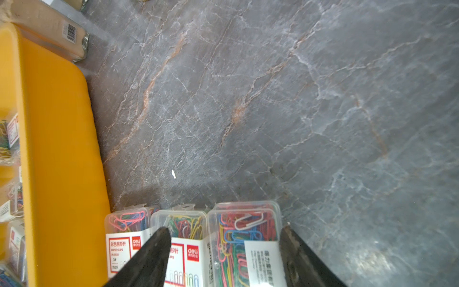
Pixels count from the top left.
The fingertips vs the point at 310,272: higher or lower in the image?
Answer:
higher
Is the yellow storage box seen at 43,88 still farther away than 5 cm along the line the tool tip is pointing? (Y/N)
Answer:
Y
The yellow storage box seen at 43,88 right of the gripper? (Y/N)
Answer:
N
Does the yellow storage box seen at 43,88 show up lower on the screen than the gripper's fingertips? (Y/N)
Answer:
N
